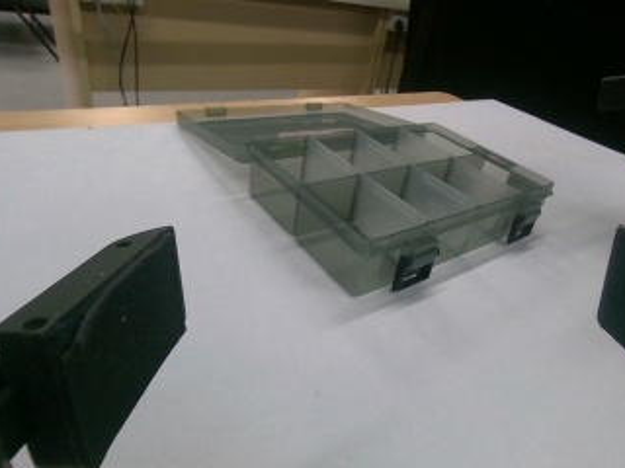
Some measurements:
**Question:** Say the depth of the spot at pixel 278,80.
**Answer:** 175.6 cm

**Question:** Say the depth of the spot at pixel 364,385.
**Answer:** 19.1 cm

**Question:** Say the depth of the spot at pixel 502,270.
**Answer:** 28.0 cm

**Question:** Say the depth of the spot at pixel 110,383.
**Answer:** 6.8 cm

